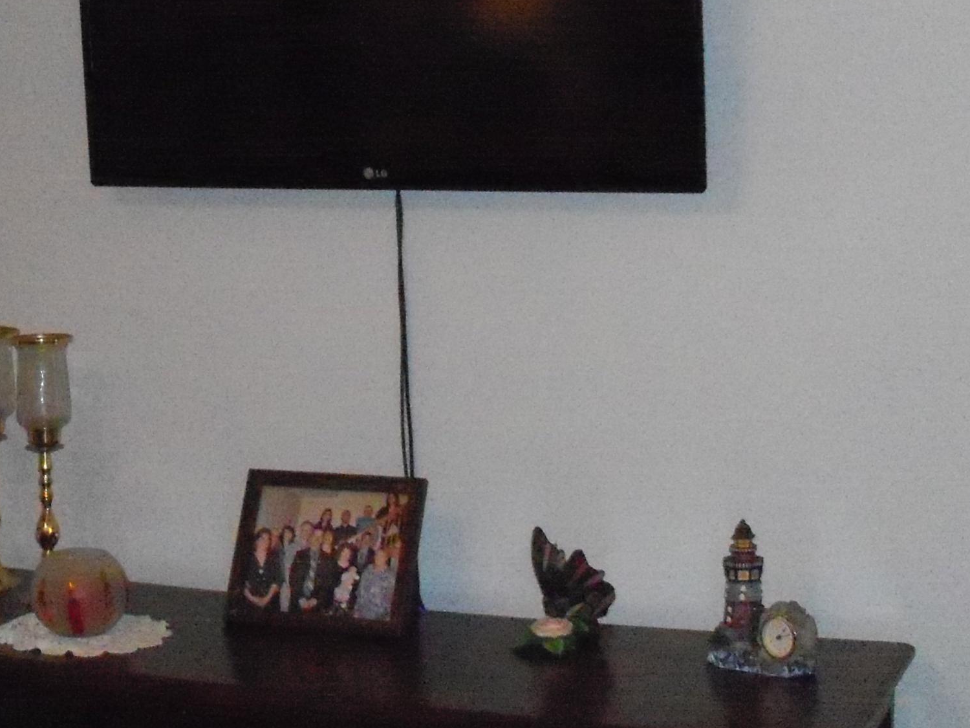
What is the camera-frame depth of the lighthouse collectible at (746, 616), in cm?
263.0
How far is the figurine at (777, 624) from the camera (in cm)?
263.0
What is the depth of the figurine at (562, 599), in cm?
278.5
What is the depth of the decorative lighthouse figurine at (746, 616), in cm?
263.0
